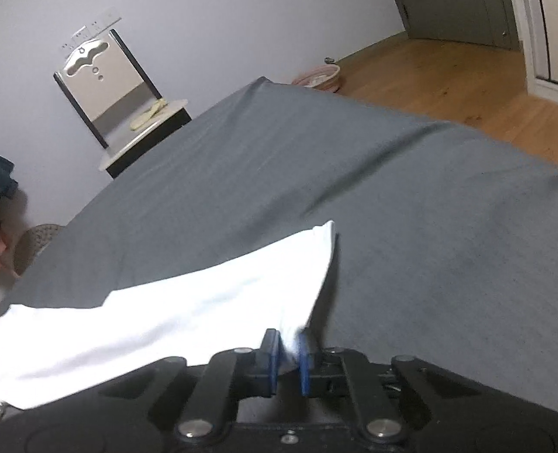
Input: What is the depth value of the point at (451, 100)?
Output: That's 1.209 m.
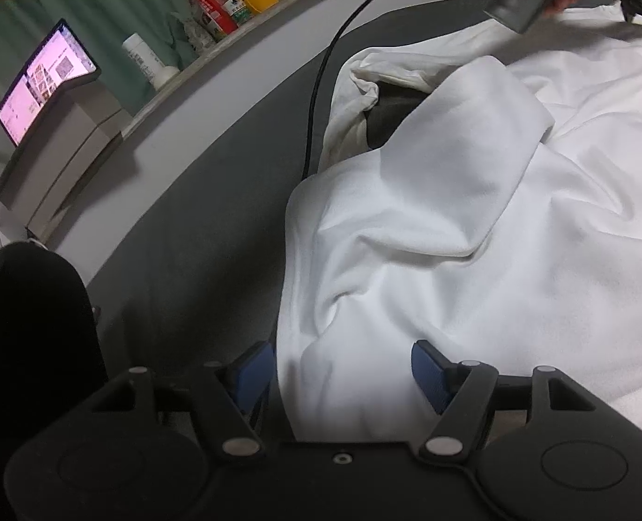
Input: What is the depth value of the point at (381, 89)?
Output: That's 0.343 m.
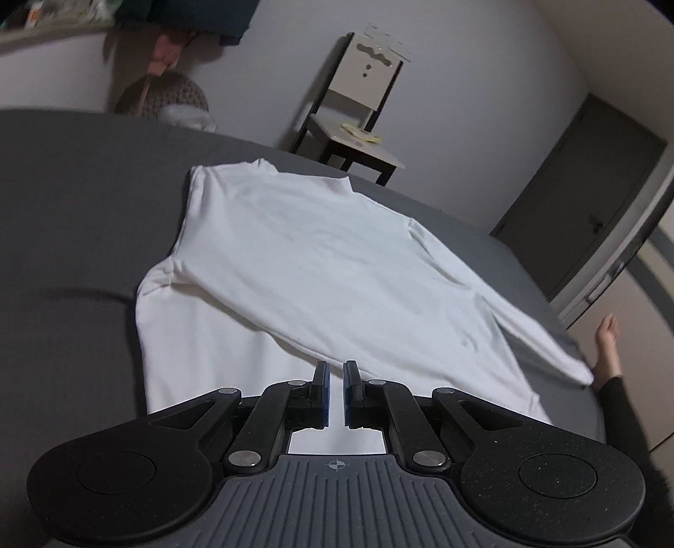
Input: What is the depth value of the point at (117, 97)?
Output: That's 0.977 m.
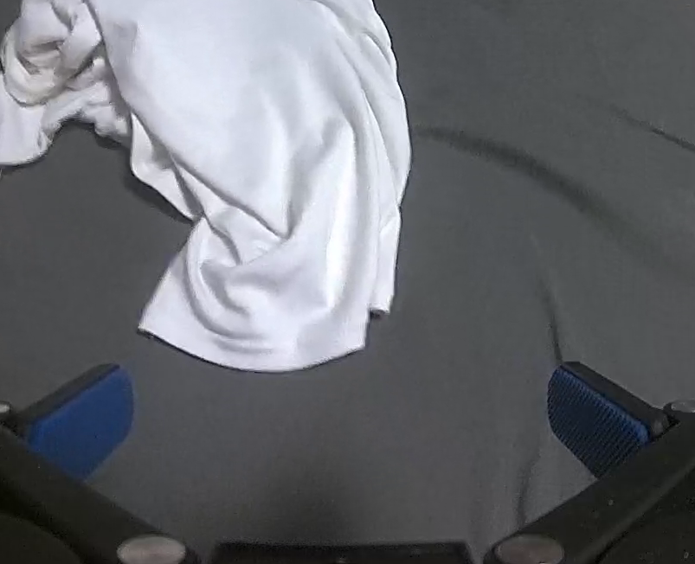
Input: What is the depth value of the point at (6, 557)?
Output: That's 0.054 m.
